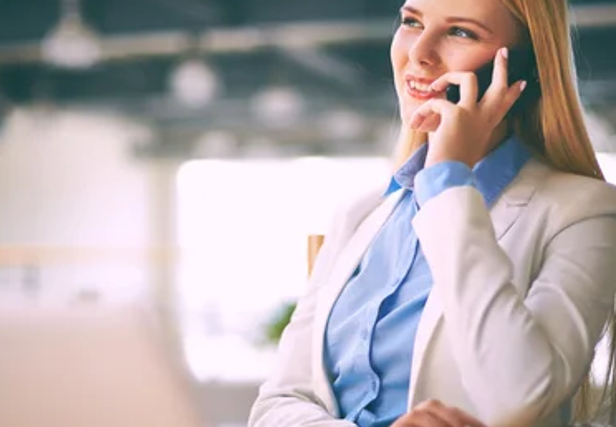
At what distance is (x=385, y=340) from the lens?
150 centimetres

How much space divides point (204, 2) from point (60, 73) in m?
5.05

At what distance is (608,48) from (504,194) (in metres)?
9.78

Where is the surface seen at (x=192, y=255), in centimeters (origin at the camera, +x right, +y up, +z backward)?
(-85, -31, -813)

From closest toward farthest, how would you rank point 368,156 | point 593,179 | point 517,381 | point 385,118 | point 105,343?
1. point 105,343
2. point 517,381
3. point 593,179
4. point 385,118
5. point 368,156

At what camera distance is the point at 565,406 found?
1612 millimetres

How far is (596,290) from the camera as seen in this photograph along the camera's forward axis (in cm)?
133

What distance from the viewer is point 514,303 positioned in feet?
4.05

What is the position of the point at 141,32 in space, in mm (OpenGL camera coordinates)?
(-1396, 1521, -9215)

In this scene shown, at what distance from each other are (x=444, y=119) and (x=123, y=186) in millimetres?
18232

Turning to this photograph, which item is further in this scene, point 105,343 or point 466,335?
point 466,335

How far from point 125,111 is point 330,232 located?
14.1 metres

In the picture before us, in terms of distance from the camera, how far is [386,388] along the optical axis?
1491 mm

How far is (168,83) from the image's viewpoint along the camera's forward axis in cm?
1345

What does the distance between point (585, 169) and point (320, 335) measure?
0.44 meters

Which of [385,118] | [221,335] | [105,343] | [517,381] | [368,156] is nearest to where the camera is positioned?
[105,343]

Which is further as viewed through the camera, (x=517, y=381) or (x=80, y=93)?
(x=80, y=93)

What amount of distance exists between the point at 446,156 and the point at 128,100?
13.3 meters

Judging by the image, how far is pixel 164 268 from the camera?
59.0 ft

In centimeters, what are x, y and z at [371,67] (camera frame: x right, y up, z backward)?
(70, 161, -1200)

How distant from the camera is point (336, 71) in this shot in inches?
499

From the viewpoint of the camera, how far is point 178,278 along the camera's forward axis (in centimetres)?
1760

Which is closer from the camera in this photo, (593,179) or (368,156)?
(593,179)
